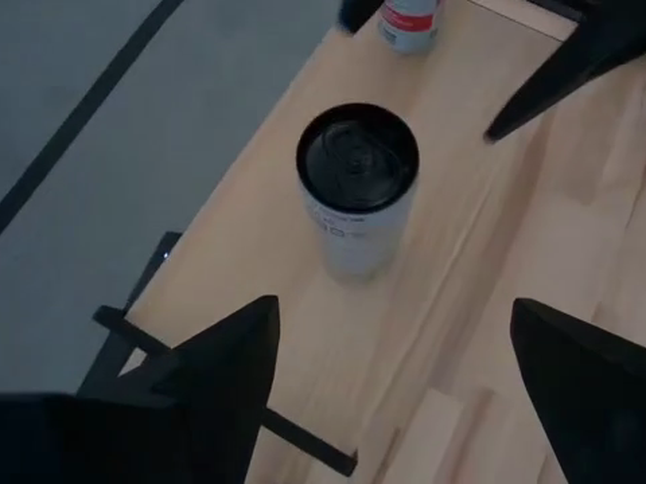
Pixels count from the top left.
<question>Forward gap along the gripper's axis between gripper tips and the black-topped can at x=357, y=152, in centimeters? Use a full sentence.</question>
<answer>The axial distance from the jaws to the black-topped can at x=357, y=152 is 10.4 centimeters.</answer>
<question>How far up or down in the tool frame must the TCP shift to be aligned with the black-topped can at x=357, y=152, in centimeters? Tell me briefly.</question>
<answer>It's 2.8 centimeters up in the gripper's frame.</answer>
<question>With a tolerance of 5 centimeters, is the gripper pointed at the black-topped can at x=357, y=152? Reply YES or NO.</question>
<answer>YES</answer>
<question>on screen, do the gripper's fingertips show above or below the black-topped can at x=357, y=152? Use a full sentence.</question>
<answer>In the image, the gripper's fingertips are below the black-topped can at x=357, y=152.</answer>
